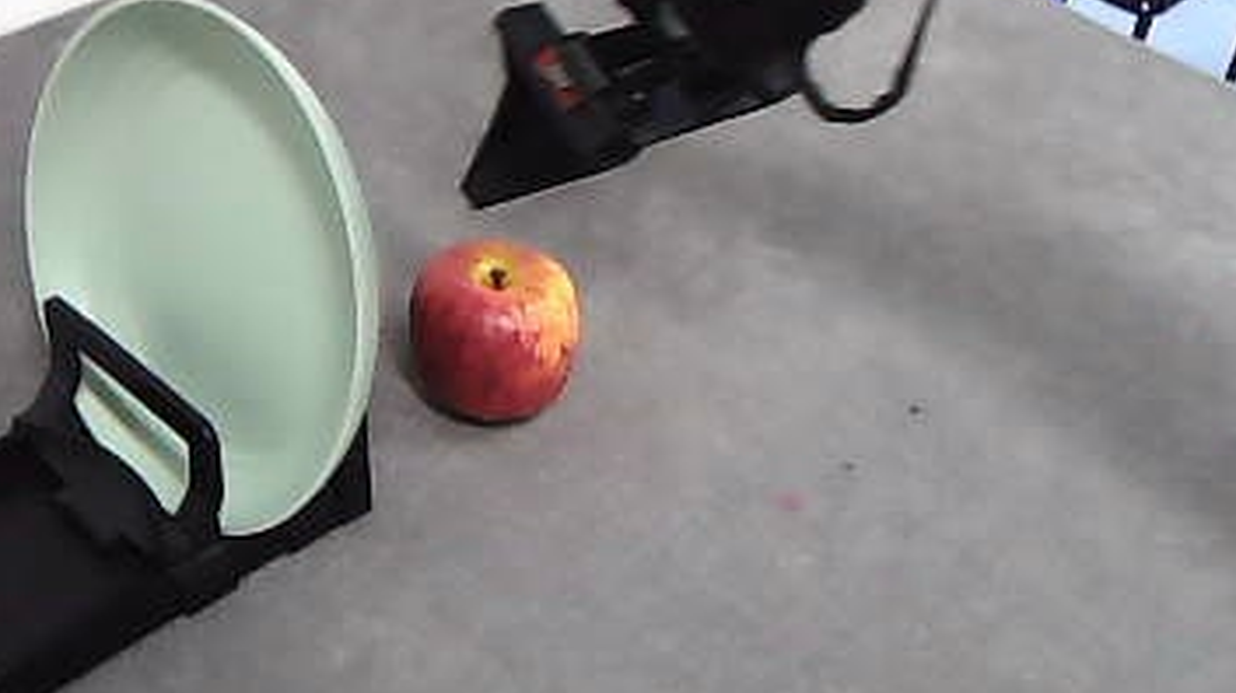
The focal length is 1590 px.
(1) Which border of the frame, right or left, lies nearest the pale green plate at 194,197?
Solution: Left.
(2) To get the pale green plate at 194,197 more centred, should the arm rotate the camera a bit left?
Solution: Yes.
